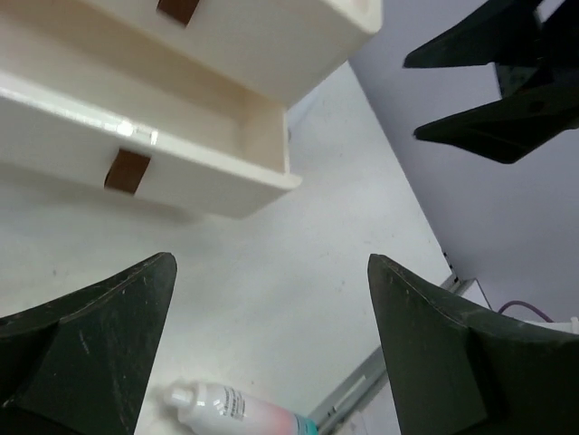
Horizontally, the white tube near 212,408 is offset from the gripper to the left.
The horizontal offset in the image from the tool tip to the drawer near 93,91 is 14.7 cm to the left.
Along where the gripper points, the separation between its tips and the drawer near 93,91 is 17.6 cm.
